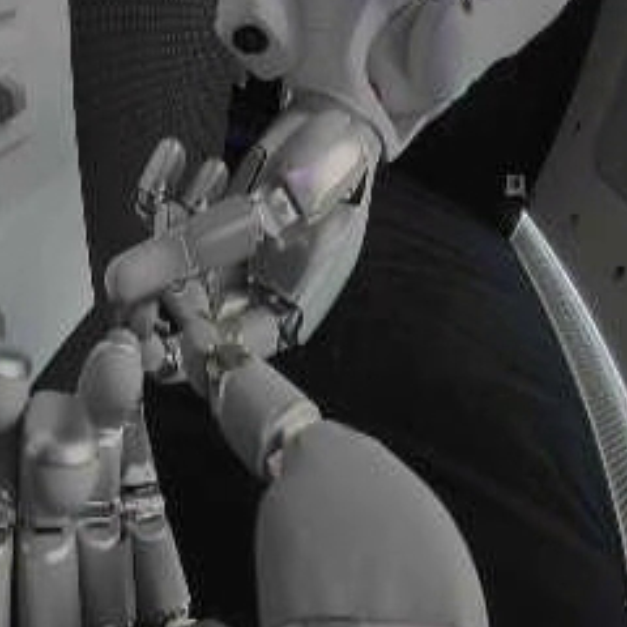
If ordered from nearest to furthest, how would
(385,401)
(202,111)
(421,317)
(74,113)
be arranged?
(74,113), (202,111), (385,401), (421,317)

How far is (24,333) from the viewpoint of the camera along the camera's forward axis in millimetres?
206

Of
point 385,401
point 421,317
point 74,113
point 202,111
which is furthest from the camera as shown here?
point 421,317

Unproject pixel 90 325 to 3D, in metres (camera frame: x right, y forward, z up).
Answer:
(-0.230, 0.315, -0.001)

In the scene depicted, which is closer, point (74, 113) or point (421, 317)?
point (74, 113)

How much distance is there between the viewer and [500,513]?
38.01 inches

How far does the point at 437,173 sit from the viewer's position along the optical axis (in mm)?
2801

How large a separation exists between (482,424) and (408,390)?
1.034 feet

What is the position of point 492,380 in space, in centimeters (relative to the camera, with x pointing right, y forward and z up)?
(76.6, 142.7, -18.3)

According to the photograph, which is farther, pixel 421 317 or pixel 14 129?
pixel 421 317

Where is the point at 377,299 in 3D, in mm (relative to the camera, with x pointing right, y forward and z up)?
(264, 1478, 51)

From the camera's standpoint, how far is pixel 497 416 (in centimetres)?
128.0

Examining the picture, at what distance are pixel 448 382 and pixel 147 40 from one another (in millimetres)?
1258

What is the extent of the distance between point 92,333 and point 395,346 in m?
1.128

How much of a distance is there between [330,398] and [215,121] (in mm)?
678

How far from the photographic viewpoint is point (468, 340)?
5.072 feet

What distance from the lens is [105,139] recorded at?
0.893ft

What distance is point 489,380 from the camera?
141.4cm

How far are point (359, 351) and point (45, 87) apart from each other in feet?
3.636

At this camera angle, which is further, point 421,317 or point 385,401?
point 421,317

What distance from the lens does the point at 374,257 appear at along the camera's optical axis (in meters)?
1.716

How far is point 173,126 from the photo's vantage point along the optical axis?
0.409 m

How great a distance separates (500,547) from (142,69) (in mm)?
1164
